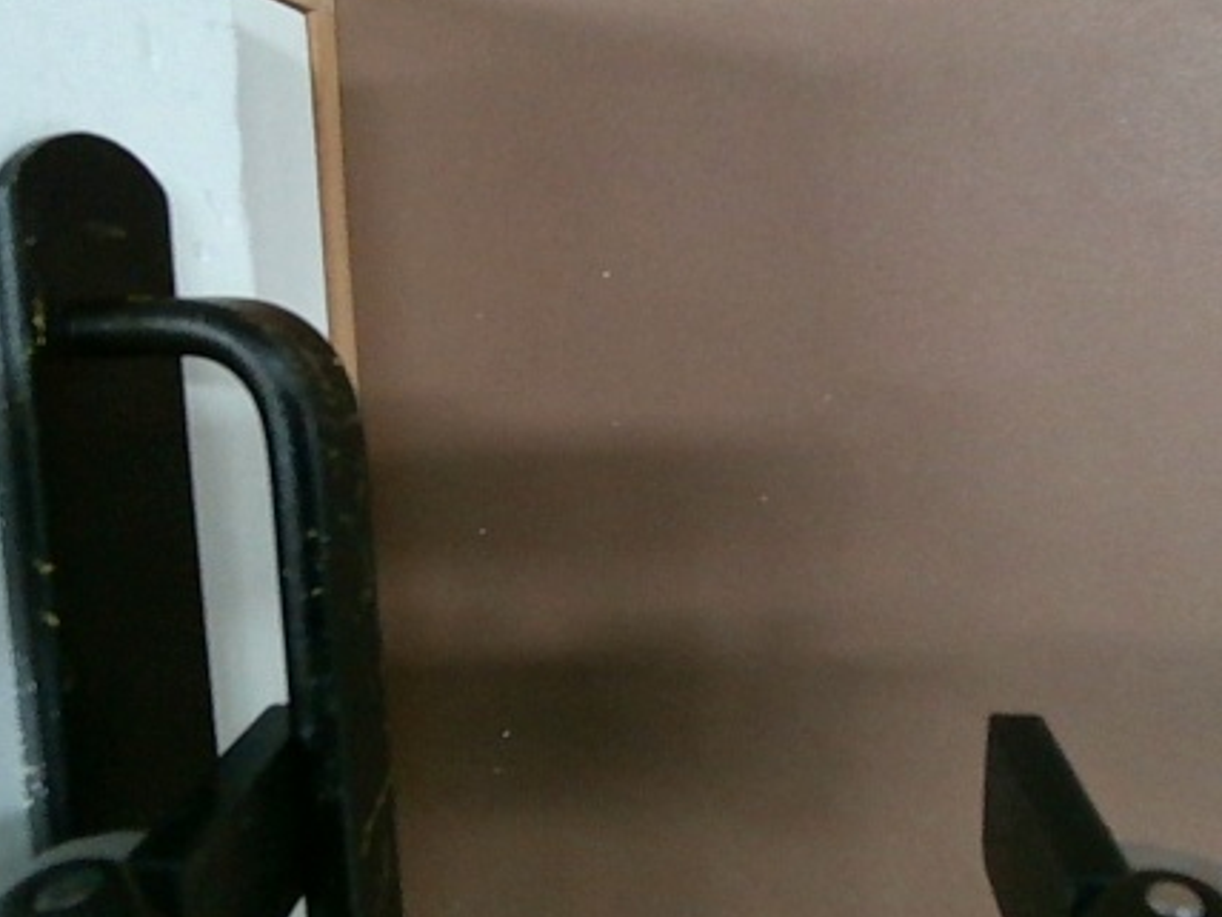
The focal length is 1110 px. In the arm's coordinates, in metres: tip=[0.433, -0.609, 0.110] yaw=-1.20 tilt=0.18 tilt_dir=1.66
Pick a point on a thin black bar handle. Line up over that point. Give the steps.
Thin black bar handle: at (275, 352)
Spot straight below the gripper: (770, 583)
Gap right in the picture ≈ -0.041 m
Gap up in the picture ≈ 0.064 m
Picture right, in the arm's axes = (cos(yaw), sin(yaw)) = (cos(-1.20), sin(-1.20)) = (0.362, -0.932)
Picture up, in the arm's axes = (-sin(yaw), cos(yaw)) = (0.932, 0.362)
Move = gap right * picture right + gap up * picture up = -0.041 * (0.362, -0.932) + 0.064 * (0.932, 0.362) = (0.045, 0.061) m
Goal = tip + move = (0.433, -0.609) + (0.045, 0.061) = (0.478, -0.548) m
Length of the move = sqrt(0.045^2 + 0.061^2) = 0.076 m
Already lined up (within 0.02 m)? 0.076 >= 0.02, so no
